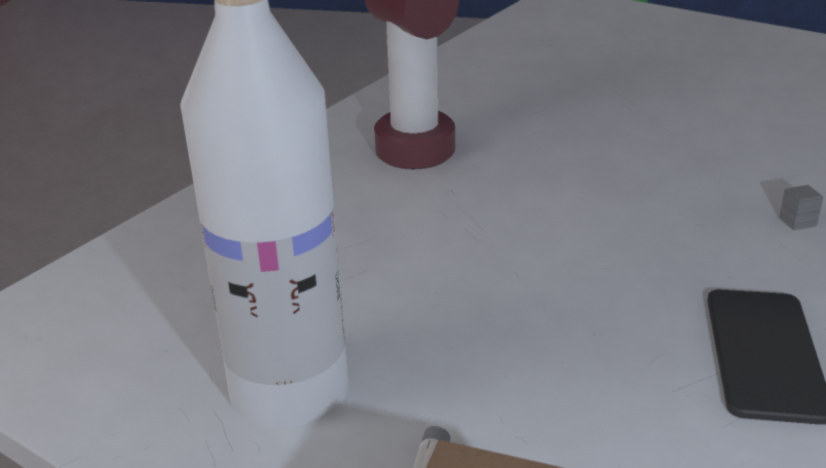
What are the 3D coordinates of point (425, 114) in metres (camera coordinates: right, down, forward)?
(0.012, -0.122, 0.987)

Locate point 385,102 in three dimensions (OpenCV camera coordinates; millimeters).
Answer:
(-33, -156, 1147)

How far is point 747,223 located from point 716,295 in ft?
0.457

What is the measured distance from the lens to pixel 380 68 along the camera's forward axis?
3.070m

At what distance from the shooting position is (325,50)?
10.569ft

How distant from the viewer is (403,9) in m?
0.903

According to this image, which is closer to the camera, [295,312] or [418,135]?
[295,312]

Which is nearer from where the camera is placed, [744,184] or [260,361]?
[260,361]

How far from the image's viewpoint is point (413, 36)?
94.0 cm

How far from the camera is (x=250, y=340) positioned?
2.095ft

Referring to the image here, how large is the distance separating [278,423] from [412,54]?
425 mm

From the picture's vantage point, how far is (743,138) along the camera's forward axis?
3.412 ft

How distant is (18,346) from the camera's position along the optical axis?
2.511 ft

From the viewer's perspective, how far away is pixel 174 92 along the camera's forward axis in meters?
2.955

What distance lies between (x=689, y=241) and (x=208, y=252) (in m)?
0.455

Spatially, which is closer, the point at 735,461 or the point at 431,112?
the point at 735,461

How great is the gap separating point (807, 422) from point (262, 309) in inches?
14.99
